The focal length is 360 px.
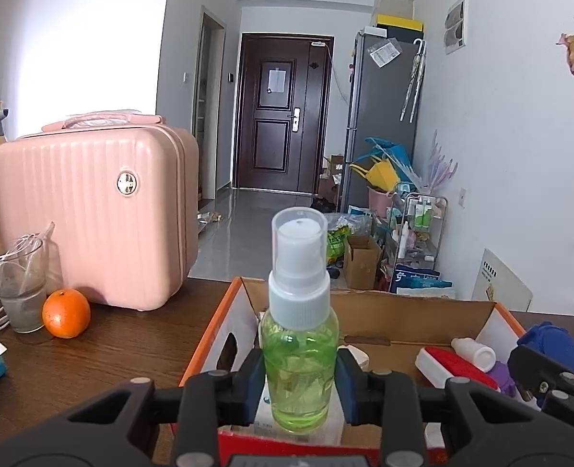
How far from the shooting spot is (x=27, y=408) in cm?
25.5

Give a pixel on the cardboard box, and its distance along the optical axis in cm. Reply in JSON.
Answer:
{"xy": [413, 306], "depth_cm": 40.7}

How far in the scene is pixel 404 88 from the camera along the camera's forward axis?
2671mm

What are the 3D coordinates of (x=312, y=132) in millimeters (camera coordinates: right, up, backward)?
(327, 1315, -4548)

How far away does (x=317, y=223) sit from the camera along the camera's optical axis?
110 mm

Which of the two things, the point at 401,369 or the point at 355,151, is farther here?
the point at 355,151

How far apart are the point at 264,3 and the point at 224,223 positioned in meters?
2.945

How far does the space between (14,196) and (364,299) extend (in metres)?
0.486

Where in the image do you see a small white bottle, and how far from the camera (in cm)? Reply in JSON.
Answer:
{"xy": [474, 352], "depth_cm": 32.7}

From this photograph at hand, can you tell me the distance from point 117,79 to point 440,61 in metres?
2.373

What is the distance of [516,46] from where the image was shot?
1.101m

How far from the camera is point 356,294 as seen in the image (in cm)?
40.9

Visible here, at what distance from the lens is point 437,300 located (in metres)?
0.402

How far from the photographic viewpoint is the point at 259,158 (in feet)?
15.528

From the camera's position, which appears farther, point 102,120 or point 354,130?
point 354,130

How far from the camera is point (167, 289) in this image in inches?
16.93

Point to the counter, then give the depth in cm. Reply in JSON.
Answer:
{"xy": [122, 352], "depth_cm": 36.6}

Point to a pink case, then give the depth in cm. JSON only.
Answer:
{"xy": [94, 218], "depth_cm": 39.4}

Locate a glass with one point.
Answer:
(18,285)

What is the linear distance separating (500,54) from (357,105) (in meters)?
1.589

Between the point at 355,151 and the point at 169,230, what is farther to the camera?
the point at 355,151

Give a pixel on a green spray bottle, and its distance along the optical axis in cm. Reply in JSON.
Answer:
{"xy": [299, 362], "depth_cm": 12.1}

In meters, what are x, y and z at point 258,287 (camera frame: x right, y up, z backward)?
(-0.034, -0.063, -0.417)
